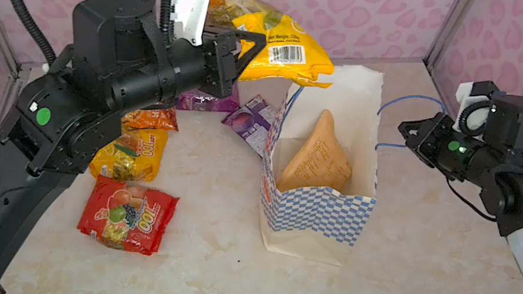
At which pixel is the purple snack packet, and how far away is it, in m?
(254, 120), 1.067 m
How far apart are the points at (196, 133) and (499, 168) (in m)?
0.659
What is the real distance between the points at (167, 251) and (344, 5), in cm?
74.1
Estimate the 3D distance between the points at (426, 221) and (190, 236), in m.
0.505
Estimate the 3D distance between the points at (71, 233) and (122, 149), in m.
0.204
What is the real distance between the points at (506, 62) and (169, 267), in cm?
87.6
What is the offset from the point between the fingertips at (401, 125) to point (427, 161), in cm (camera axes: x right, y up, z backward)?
-0.1, -4.8, 8.7
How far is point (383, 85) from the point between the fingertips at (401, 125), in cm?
10.5
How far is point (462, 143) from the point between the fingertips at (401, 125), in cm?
13.3
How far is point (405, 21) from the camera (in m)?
1.169
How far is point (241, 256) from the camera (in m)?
0.890
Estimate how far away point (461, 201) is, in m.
0.597
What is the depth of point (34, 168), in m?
0.366
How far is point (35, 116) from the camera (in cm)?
37.7
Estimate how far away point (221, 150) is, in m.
1.049
